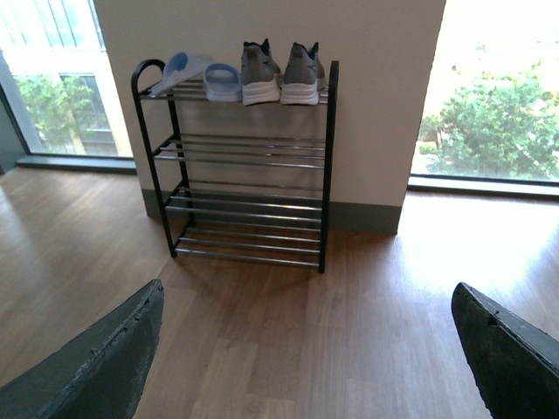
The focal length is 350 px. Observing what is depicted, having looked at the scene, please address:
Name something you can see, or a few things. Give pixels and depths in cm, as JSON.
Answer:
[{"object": "grey sneakers", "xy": [299, 72], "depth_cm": 75.3}]

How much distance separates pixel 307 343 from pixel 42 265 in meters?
0.875

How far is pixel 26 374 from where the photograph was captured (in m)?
0.062

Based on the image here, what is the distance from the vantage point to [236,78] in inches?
32.52

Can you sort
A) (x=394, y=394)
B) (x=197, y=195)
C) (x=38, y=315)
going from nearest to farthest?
(x=394, y=394)
(x=38, y=315)
(x=197, y=195)

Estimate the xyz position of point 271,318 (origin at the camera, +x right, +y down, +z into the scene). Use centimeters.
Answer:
(-2.2, 27.2, 90.2)

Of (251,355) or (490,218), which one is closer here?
(251,355)

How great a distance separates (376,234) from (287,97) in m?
0.627

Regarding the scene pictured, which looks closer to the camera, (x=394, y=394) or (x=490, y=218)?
(x=394, y=394)

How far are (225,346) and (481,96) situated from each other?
4.147 feet

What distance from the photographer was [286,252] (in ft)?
3.713

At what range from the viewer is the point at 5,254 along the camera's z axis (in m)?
1.151

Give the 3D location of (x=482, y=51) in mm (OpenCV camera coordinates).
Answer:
(721, -578, 1224)

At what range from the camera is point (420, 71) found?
923 mm

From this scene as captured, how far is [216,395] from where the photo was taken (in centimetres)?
73.6

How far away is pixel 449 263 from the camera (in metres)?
1.069

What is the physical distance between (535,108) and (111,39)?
1480mm

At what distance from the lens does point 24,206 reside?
1.406m
